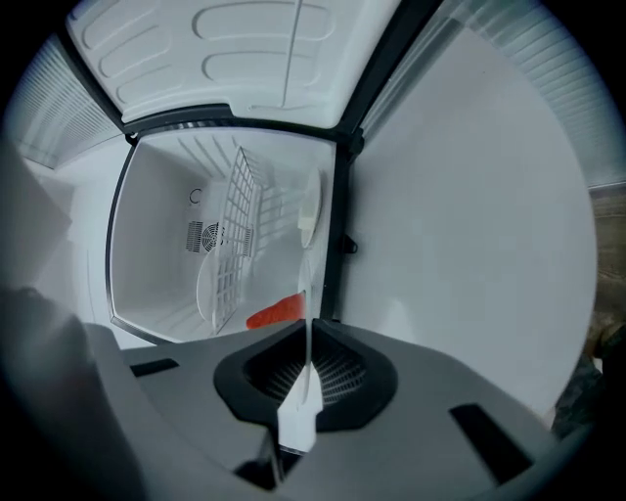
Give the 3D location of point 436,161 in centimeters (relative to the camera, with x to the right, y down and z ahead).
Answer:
(10.5, -7.3, 9.3)

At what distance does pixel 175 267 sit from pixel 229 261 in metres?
0.236

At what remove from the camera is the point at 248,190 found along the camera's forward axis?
13.68 inches

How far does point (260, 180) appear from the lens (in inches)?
14.65

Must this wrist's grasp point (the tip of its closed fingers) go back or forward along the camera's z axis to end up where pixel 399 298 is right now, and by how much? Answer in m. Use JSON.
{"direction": "forward", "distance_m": 0.023}

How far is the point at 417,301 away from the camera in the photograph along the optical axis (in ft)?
0.354

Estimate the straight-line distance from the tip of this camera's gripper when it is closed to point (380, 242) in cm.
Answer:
12.7

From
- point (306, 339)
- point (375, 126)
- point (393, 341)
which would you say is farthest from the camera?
point (375, 126)

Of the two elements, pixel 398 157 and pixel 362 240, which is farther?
pixel 362 240

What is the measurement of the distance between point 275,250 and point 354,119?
1.140 ft

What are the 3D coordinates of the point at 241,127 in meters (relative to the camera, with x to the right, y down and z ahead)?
(-0.123, -0.207, 0.197)

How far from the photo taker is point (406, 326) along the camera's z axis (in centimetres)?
11.3

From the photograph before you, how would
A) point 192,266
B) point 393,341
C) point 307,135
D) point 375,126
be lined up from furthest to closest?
point 192,266 > point 307,135 > point 375,126 > point 393,341

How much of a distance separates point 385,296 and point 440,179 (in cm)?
12.7

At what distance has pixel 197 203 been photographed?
1.196ft

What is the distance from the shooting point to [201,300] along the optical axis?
197 millimetres

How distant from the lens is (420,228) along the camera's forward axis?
0.113 metres

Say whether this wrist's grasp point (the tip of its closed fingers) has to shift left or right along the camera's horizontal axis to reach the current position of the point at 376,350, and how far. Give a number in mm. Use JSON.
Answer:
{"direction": "right", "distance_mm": 38}

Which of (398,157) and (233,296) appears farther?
(233,296)

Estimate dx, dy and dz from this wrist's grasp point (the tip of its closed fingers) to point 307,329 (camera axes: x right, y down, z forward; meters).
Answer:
(0.003, 0.006, -0.007)

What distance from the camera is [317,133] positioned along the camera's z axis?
0.704 feet

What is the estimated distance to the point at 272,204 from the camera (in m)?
0.410

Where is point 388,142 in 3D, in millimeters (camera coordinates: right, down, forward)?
(101, -141, 159)

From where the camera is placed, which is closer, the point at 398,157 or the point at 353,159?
the point at 398,157

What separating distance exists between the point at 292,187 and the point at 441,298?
0.412 metres

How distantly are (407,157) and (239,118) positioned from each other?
240 millimetres
